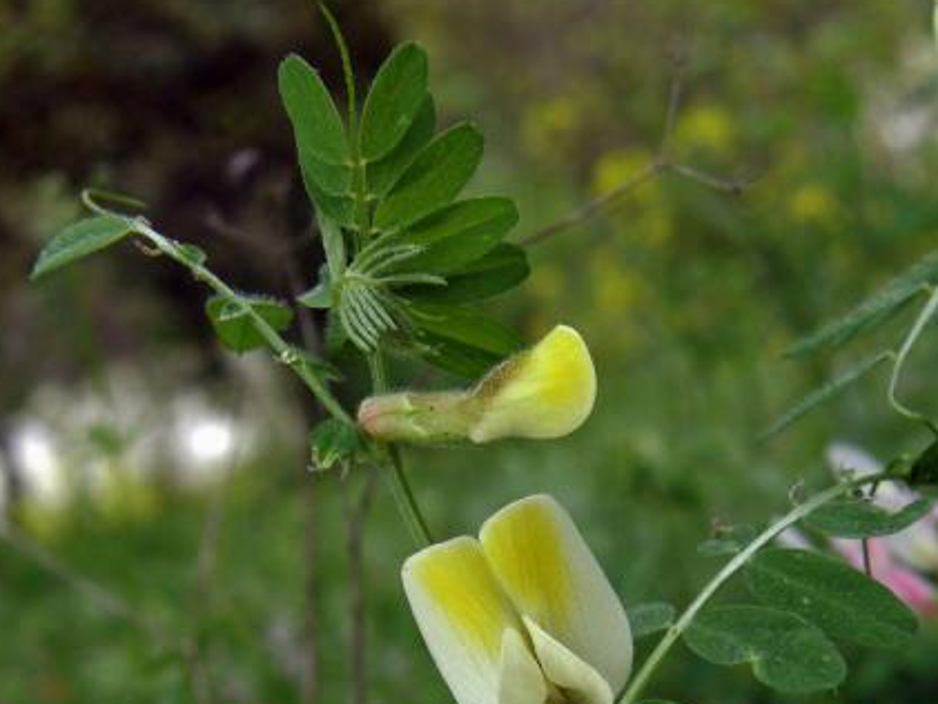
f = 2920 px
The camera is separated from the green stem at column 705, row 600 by 12.4 inches.
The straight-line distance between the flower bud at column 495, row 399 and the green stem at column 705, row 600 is 1.5 inches.
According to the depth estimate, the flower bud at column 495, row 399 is 11.4 inches from the camera.
